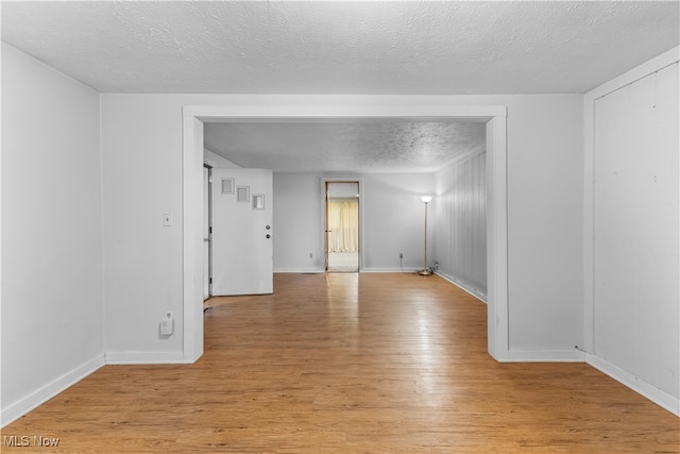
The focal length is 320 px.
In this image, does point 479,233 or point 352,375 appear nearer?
point 352,375

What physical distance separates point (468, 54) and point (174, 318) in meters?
2.99

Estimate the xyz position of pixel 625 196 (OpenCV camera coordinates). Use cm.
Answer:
(210, -23, 234)

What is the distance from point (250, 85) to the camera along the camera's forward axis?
8.32 ft

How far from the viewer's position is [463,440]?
1.70 m

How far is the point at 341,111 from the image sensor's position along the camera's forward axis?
2707 millimetres

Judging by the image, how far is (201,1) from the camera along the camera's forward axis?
60.9 inches

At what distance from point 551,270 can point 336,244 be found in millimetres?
9857

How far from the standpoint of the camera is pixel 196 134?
2.76 m

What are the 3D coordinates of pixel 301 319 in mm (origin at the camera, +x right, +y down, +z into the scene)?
(-477, 1138, 3918)

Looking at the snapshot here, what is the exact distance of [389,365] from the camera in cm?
262

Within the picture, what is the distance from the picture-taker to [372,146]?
4.91 meters

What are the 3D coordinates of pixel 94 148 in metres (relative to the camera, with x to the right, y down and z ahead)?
(-2.01, -0.64, 2.60)

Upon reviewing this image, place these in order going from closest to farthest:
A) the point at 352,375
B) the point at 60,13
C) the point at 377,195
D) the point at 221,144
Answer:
the point at 60,13, the point at 352,375, the point at 221,144, the point at 377,195

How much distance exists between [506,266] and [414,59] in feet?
6.01

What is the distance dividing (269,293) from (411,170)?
4139 millimetres

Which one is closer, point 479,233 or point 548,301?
point 548,301

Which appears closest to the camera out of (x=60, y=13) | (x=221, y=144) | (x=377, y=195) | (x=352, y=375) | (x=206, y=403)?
(x=60, y=13)

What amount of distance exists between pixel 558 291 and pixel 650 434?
1145 mm

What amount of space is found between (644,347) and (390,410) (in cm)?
182

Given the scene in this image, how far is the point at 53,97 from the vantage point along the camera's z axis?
222 centimetres

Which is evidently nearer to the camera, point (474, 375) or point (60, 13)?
point (60, 13)

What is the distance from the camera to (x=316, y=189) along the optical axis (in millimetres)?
7527
